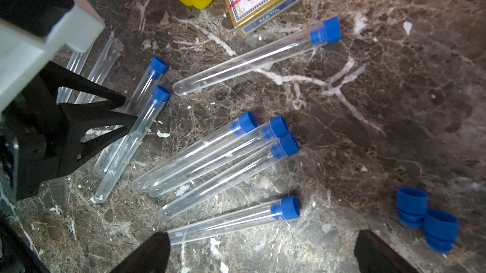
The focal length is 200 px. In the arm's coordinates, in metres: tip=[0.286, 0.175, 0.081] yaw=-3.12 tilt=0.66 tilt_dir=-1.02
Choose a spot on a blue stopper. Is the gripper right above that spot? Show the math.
Blue stopper: pixel (286, 209)
Where the gripper would land: (287, 210)
Error right in the image ≈ -0.001 m
Error up in the image ≈ 0.000 m
Image right, in the arm's axes = (cos(yaw), sin(yaw)) = (cos(-3.12), sin(-3.12)) = (-1.000, -0.022)
Image up, in the arm's axes = (-sin(yaw), cos(yaw)) = (0.022, -1.000)
Move = error right × image right + error up × image up = -0.001 × (-1.000, -0.022) + 0.000 × (0.022, -1.000) = (0.001, 0.000) m
Target = tip + move = (0.286, 0.175) + (0.001, 0.000) = (0.287, 0.175) m
Length of the move = √(0.001² + 0.000²) = 0.001 m
Lined up (within 0.02 m)? 0.001 < 0.02, so yes
